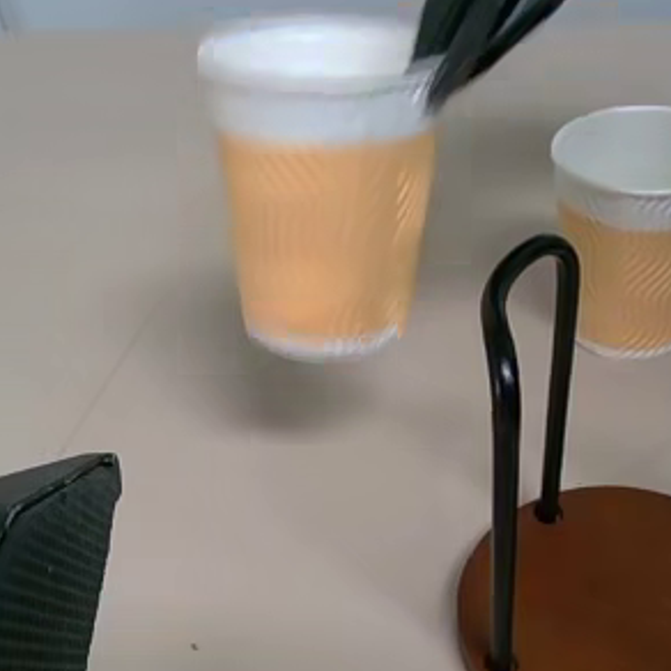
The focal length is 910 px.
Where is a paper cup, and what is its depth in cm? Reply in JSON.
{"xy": [623, 191], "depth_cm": 33.8}
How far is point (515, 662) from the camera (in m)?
0.273
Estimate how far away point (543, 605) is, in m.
0.288
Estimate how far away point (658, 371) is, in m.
0.378
